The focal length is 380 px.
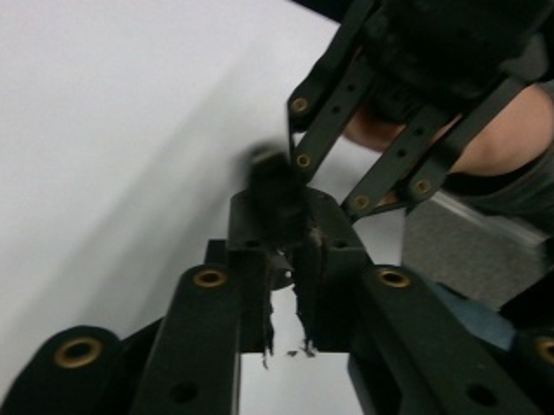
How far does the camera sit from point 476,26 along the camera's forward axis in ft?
0.44

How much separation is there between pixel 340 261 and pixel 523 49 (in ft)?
0.39

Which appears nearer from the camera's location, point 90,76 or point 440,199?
point 90,76

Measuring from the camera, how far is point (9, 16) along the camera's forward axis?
28.4 cm

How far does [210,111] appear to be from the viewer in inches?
11.89

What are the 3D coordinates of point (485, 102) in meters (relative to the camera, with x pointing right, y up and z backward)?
(0.080, 0.040, -0.151)

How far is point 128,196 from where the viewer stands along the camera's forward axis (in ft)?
0.76

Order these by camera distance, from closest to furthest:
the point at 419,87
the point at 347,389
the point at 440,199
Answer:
the point at 419,87 < the point at 347,389 < the point at 440,199

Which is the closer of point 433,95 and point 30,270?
point 433,95

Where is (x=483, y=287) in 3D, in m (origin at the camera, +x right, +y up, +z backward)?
(0.621, -0.243, -1.188)

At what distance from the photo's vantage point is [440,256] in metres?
1.20

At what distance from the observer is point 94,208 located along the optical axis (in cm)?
21.9

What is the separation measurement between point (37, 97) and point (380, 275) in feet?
0.90

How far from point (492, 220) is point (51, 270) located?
1481 mm

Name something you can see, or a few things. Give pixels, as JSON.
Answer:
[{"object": "rod", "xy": [270, 184]}]

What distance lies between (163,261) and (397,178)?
0.14 meters

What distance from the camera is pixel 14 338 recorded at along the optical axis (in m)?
0.17

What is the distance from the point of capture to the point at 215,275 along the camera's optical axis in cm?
7.0
